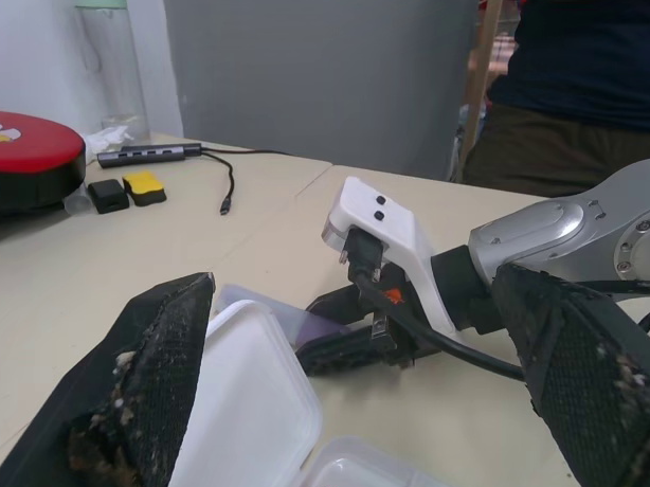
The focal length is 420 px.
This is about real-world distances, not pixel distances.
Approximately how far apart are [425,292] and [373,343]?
0.139 feet

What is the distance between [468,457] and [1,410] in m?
0.295

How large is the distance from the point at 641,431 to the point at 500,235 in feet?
0.573

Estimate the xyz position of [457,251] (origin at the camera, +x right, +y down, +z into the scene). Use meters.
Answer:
(0.075, 0.005, 0.236)

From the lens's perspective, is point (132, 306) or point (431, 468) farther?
point (431, 468)

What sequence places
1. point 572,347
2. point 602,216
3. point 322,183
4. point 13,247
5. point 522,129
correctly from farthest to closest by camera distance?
point 522,129 > point 322,183 > point 13,247 > point 602,216 > point 572,347

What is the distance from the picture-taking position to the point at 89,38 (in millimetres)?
632

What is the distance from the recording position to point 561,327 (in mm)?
76

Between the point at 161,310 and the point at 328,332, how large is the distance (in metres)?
0.226

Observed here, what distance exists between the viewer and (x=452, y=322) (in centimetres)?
22.9

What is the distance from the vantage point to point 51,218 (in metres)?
0.499

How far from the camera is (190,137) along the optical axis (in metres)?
0.915

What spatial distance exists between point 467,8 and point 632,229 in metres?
0.852

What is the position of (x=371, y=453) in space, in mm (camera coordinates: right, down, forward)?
(26, 120, 236)

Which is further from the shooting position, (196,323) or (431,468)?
(431,468)

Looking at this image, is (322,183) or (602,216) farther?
(322,183)

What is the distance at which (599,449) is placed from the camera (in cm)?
6.5

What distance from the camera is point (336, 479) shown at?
0.732 ft

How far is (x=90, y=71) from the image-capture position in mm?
653

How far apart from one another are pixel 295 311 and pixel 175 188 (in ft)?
1.071

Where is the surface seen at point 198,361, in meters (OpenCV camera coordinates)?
(-0.028, 0.026, 0.092)

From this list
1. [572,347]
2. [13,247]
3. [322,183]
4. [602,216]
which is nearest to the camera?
[572,347]

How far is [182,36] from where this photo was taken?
0.814 metres
